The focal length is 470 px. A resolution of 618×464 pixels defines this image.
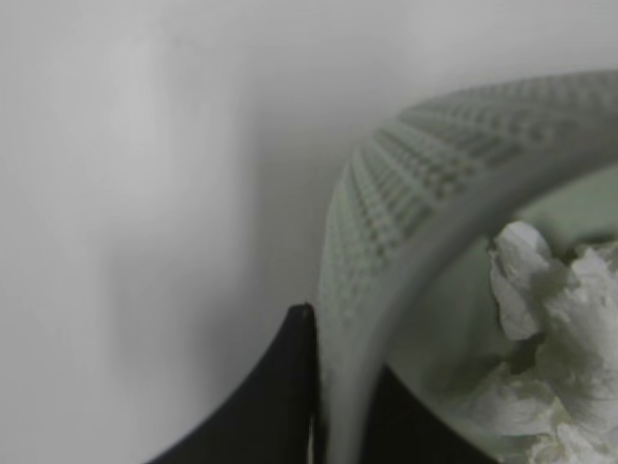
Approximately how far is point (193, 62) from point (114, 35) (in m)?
0.03

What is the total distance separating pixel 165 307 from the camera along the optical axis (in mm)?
180

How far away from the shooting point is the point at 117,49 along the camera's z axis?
0.16m

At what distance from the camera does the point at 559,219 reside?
162 mm

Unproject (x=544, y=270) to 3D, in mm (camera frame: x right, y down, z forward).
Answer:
(79, 18, 161)

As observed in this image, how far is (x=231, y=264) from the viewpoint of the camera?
0.591 ft

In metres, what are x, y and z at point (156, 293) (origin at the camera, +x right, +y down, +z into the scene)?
(-0.057, 0.029, 0.178)

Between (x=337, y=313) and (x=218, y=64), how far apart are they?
0.10 meters

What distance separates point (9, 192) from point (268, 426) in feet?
0.46

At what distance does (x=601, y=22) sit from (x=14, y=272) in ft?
0.76

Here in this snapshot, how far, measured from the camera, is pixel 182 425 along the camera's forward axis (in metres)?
0.19

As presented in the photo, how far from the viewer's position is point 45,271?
0.17 metres

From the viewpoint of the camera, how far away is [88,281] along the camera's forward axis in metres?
0.17

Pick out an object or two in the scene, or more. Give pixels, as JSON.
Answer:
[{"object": "waste paper", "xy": [551, 318]}, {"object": "basket wall", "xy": [385, 221]}]

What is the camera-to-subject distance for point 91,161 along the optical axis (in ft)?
0.54
